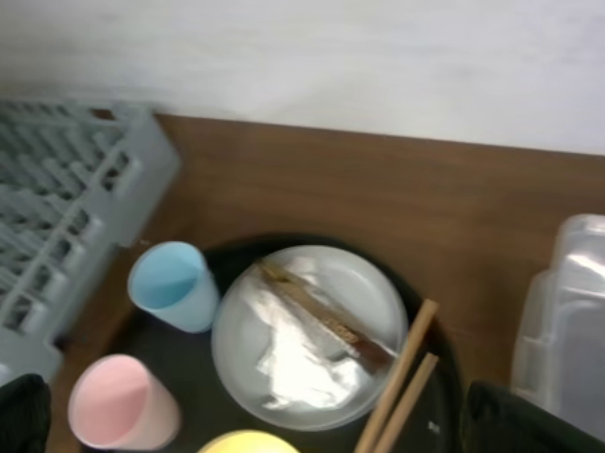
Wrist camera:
> How far should the jaws open to grab the pink cup? Tell me briefly.
Around 9.1cm, I'd say.
> Measure the straight-line distance from the pink cup at (x=125, y=413) to the plate at (x=357, y=286). Answer in a sentence.
I'd say 25.6cm.
> What depth does the camera see the pink cup at? Tell me briefly.
Roughly 40.5cm.
